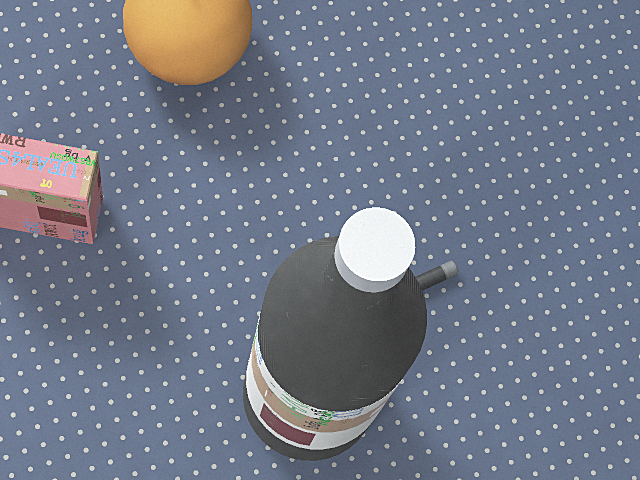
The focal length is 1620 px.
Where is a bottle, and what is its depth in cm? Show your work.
Location: (335, 337)
Edge pixels: (260, 314), (418, 353)
Size in the image = sqrt((418 - 260)^2 + (353 - 314)^2) = 163 px
Real size ≈ 7.4 cm
Distance from the camera = focal length * real size / size in the image = 1620 * 7.4 / 163 = 73.5 cm
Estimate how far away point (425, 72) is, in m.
0.982
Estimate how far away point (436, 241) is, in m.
0.952
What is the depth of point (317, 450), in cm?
87.4
